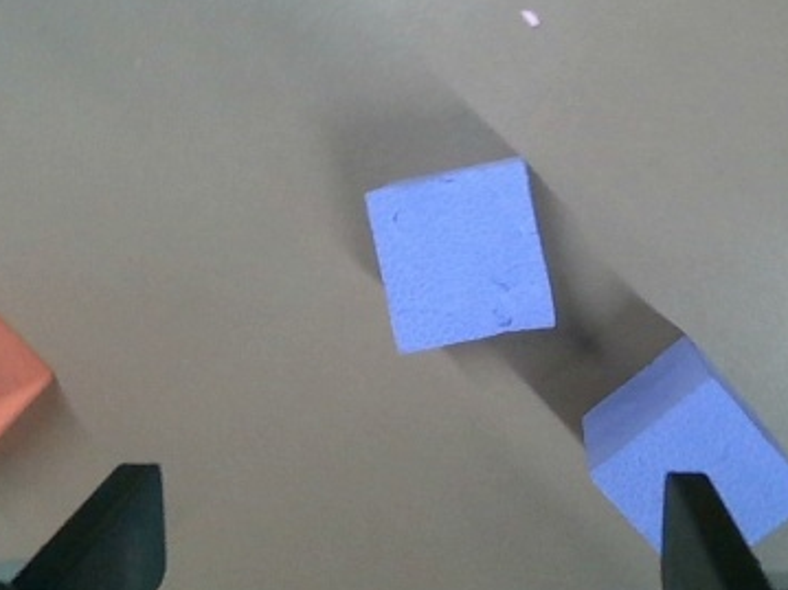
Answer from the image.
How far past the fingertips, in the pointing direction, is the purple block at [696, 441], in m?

Approximately 0.140 meters.

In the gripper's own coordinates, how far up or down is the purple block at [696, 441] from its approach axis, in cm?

4.0 centimeters down.

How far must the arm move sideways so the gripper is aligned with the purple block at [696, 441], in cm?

9.3 centimeters to the right.

